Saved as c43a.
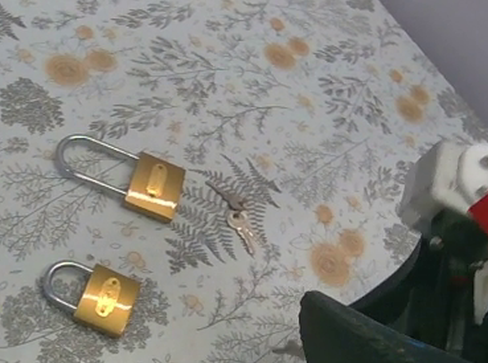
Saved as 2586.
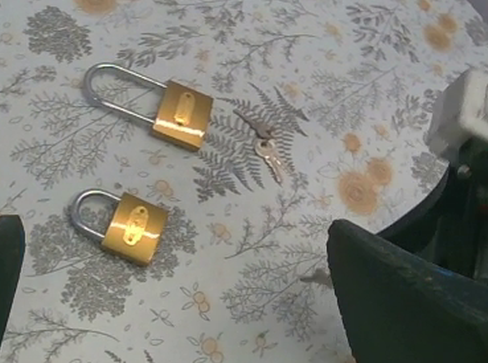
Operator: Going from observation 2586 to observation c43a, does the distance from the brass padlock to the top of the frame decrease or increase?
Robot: increase
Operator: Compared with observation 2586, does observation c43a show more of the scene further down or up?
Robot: up
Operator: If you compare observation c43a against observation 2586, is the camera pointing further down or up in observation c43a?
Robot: up
